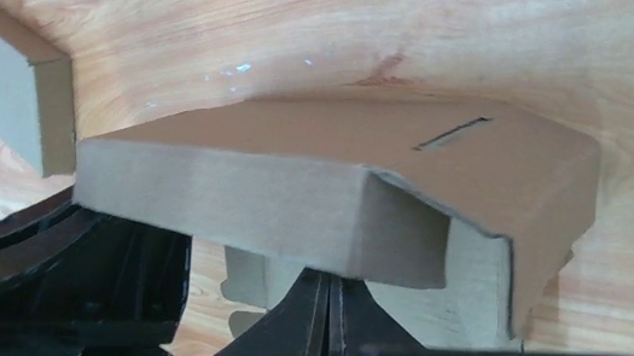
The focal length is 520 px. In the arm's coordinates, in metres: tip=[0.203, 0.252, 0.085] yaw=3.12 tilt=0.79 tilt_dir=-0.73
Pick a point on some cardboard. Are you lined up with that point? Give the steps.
Cardboard: pixel (5, 66)
Where the gripper would land, going straight down: (427, 201)
Offset right in the picture ≈ -0.281 m
Offset up in the picture ≈ 0.035 m
Picture right, in the arm's axes = (cos(yaw), sin(yaw)) = (cos(3.12), sin(3.12)) = (-1.000, 0.022)
Picture up, in the arm's axes = (-sin(yaw), cos(yaw)) = (-0.022, -1.000)
Move = offset right × picture right + offset up × picture up = -0.281 × (-1.000, 0.022) + 0.035 × (-0.022, -1.000) = (0.280, -0.041) m
Target = tip + move = (0.203, 0.252) + (0.280, -0.041) = (0.483, 0.211) m
Length of the move = √(0.280² + (-0.041)²) = 0.283 m
Lined up (within 0.02 m)? 0.283 ≥ 0.02, so no
